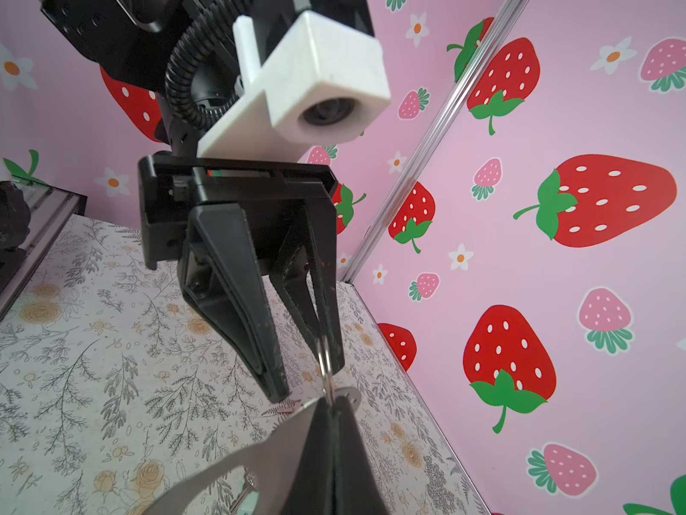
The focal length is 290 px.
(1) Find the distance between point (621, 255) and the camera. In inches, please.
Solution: 19.3 in
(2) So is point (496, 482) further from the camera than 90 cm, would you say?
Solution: no
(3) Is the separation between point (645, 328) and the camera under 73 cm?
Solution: yes
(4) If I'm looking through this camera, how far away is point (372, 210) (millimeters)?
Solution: 915 mm
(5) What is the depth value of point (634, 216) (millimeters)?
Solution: 489 mm
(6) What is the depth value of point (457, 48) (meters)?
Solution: 0.745 m
